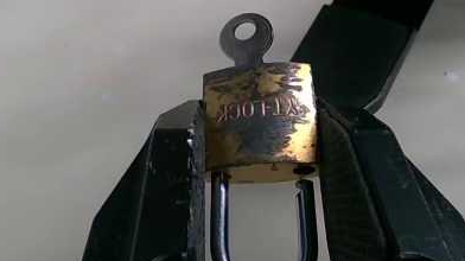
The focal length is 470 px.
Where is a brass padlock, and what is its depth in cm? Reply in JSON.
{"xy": [259, 104], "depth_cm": 9.3}
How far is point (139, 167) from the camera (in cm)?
7.3
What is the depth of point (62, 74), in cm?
24.7
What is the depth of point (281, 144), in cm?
8.9
